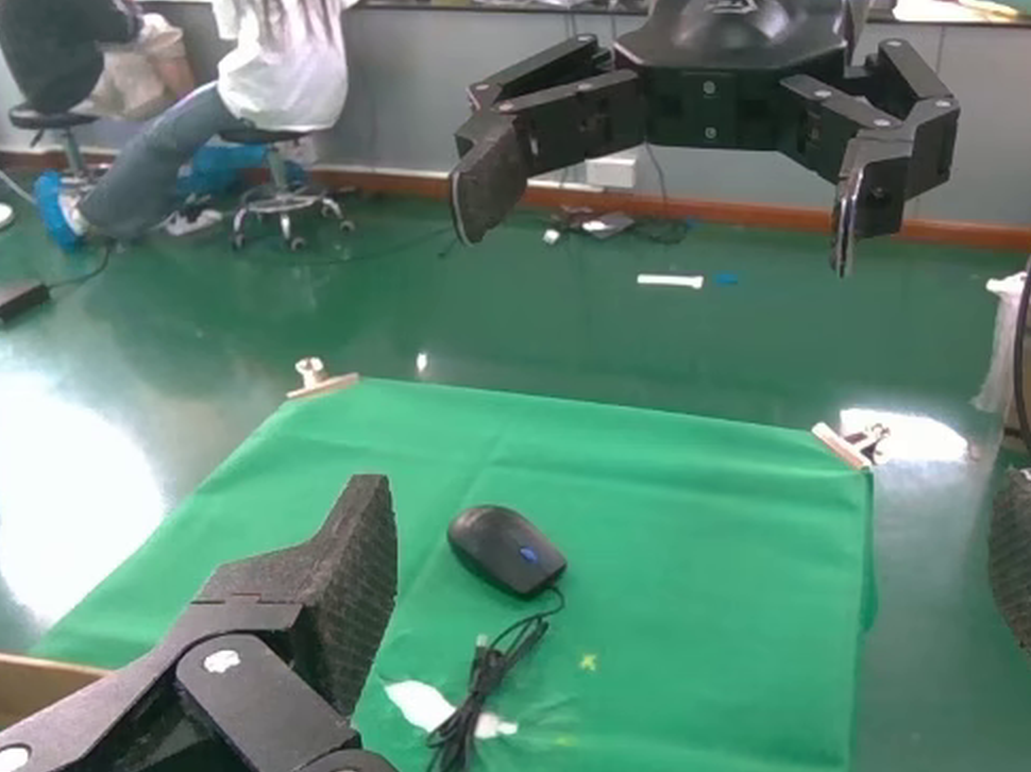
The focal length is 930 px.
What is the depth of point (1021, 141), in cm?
273.0
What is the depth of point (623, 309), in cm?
264.5
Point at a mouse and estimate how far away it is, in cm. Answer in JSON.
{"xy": [506, 549], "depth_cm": 71.6}
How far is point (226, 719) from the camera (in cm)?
9.6
